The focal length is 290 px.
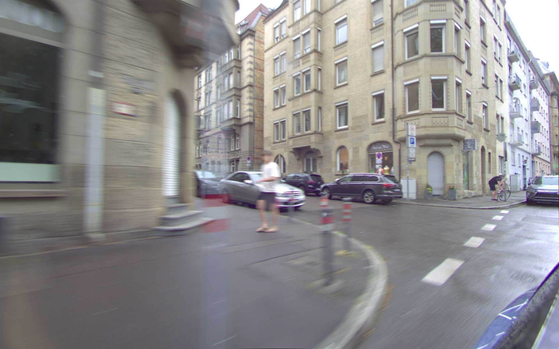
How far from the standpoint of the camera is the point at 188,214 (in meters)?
6.49

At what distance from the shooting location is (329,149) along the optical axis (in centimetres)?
2283

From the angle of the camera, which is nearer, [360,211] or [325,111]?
[360,211]

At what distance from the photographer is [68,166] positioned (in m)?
4.80

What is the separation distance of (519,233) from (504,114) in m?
23.6

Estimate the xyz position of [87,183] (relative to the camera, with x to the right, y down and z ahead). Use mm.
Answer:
(-3213, 209, 4930)

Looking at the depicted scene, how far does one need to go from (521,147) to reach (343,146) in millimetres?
21516

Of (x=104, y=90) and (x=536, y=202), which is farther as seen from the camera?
(x=536, y=202)

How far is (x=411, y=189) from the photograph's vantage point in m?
17.1

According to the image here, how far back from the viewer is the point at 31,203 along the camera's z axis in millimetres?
4442

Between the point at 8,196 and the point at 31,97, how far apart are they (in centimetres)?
160

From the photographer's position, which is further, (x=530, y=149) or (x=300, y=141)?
(x=530, y=149)

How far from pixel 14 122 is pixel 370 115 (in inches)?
723

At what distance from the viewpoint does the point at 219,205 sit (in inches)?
376

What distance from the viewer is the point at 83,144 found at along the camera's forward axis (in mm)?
4943

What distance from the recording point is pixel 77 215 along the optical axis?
15.8ft

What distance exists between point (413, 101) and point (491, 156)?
23.0 ft

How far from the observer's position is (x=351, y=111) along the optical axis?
21.2 metres

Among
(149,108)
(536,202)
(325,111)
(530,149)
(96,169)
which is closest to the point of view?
(96,169)

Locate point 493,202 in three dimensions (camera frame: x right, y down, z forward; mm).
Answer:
(10744, 1473, 14256)

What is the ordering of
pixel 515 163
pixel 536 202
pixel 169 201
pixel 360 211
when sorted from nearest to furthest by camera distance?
pixel 169 201 < pixel 360 211 < pixel 536 202 < pixel 515 163

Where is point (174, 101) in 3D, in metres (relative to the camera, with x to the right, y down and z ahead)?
(-2.50, -1.66, 7.14)

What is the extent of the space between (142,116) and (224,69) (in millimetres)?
4017
